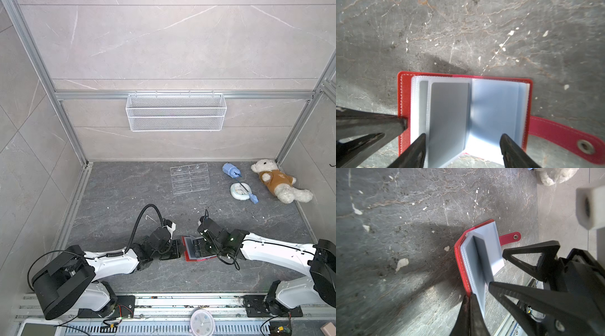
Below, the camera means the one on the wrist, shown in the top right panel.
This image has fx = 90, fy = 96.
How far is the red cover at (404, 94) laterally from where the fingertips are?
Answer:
left 5.9 cm
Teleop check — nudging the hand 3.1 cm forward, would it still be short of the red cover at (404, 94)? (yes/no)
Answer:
no
